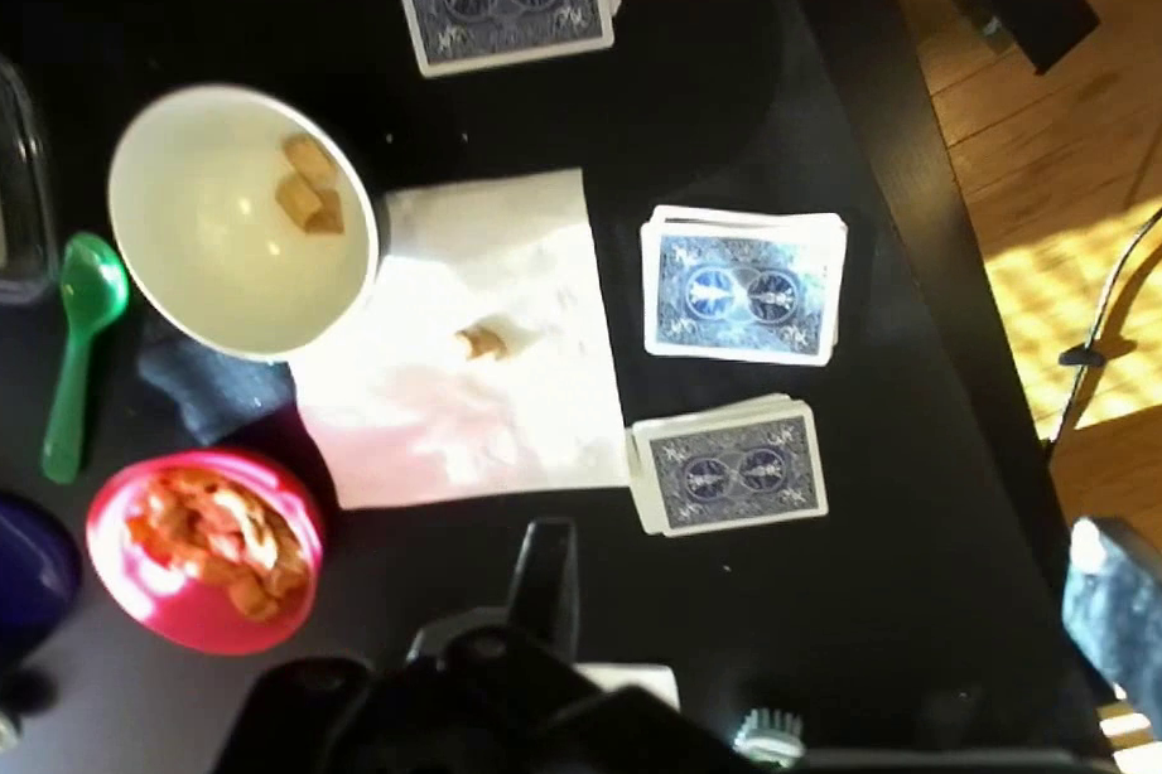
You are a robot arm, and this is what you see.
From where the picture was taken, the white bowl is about 0.44 metres away.
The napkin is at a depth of 0.49 metres.
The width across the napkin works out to 0.16 metres.
